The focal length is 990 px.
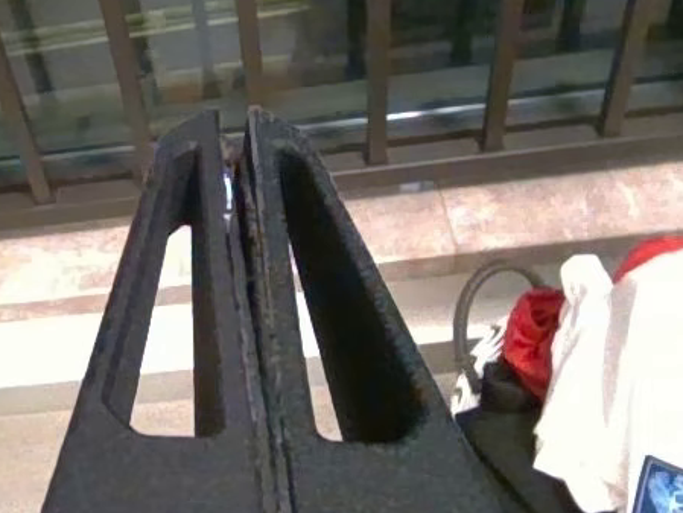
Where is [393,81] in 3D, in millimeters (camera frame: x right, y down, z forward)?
(51, -191, 1100)

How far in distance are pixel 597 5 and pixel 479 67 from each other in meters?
0.129

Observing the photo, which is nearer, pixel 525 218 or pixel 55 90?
pixel 55 90

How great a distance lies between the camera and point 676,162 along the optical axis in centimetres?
120.7

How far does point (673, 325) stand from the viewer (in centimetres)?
82.8

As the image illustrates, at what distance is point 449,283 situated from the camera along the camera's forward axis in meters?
1.186

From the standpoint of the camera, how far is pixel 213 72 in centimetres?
103.5

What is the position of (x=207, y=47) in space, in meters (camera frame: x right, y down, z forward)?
(-0.140, -0.215, 1.007)

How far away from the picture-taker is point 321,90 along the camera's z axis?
109.0 centimetres

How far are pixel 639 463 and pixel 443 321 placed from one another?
45.3cm

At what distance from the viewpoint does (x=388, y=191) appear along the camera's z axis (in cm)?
117.8

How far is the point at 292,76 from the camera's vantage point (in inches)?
41.89

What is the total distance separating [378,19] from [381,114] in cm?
12.8

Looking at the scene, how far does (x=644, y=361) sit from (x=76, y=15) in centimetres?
59.1

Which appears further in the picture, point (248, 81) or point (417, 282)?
point (417, 282)

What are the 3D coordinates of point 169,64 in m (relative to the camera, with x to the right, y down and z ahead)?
(-0.182, -0.201, 1.019)

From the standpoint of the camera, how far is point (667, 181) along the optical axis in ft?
3.918

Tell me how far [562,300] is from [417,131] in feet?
0.904

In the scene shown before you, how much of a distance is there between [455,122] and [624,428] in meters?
0.441

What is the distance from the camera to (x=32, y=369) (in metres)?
1.257

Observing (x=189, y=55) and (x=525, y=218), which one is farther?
(x=525, y=218)
